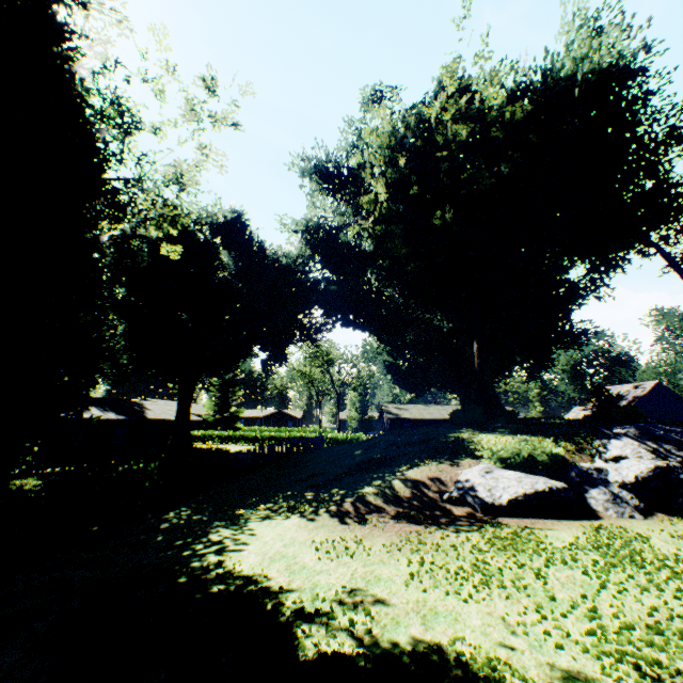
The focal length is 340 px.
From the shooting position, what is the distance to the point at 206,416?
67000 millimetres

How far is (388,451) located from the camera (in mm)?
19547

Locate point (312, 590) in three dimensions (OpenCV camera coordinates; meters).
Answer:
(-0.53, 4.47, 6.13)

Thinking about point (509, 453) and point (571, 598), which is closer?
point (571, 598)

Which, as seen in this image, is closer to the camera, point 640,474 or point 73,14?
point 73,14

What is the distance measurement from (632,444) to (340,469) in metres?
13.1

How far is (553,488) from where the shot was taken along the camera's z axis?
11.7 metres

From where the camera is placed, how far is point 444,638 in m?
4.75

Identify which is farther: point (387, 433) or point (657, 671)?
point (387, 433)

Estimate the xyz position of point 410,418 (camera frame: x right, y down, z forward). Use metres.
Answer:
(10.42, 11.72, 51.72)

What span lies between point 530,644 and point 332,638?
8.92 feet

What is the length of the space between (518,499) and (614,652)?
733cm

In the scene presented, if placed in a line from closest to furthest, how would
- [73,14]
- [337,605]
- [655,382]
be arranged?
[337,605]
[73,14]
[655,382]

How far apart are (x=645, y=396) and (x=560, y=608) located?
68057 millimetres

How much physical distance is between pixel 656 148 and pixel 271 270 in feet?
95.8

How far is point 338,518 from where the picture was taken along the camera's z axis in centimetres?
1034

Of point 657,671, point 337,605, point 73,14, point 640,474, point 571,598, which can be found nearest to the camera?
point 657,671

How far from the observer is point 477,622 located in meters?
5.16

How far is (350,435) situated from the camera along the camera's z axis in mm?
44125

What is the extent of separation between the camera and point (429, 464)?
14500mm

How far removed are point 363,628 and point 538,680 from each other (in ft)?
7.30

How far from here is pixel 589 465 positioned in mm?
13266

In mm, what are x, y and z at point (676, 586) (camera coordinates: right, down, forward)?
(6356, 4653, 6488)
